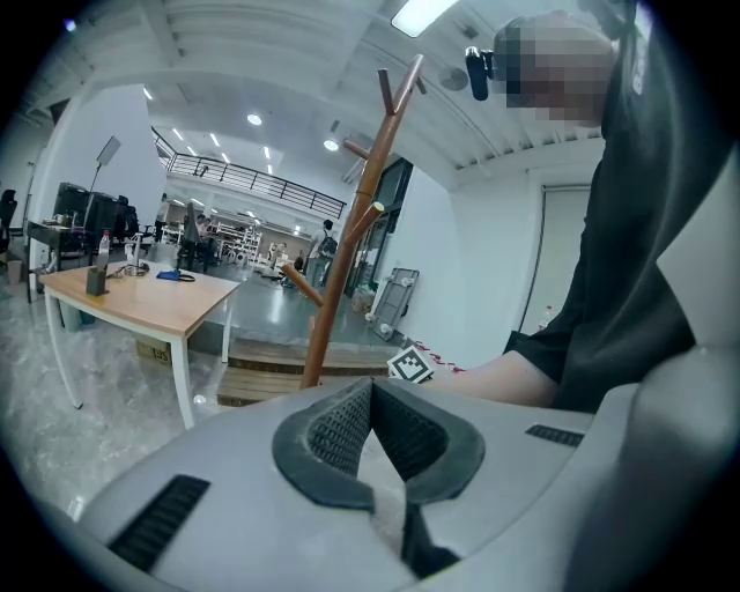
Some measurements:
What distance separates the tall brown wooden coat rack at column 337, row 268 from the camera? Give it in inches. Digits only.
11.1
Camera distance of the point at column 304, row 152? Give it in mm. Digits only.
4202
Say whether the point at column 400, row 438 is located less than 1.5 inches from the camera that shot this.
Nope.
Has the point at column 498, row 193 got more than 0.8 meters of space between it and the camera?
Yep.
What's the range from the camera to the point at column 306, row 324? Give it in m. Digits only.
2.158
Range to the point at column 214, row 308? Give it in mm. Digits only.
721
